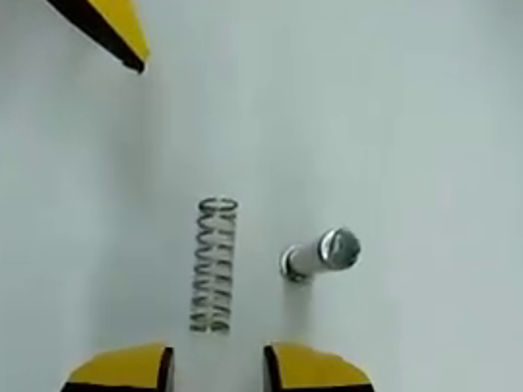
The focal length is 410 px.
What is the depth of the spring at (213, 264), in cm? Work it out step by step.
True size ~ 5.5 cm
Opposite edges: (209, 332), (218, 199)
Size in pixels = sqrt((218 - 209)**2 + (332 - 199)**2) = 133 px
Distance = focal length * true size / size in pixels = 410 * 5.5 / 133 = 17.0 cm
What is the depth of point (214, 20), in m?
0.200
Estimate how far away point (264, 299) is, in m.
0.157
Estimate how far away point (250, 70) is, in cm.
19.0
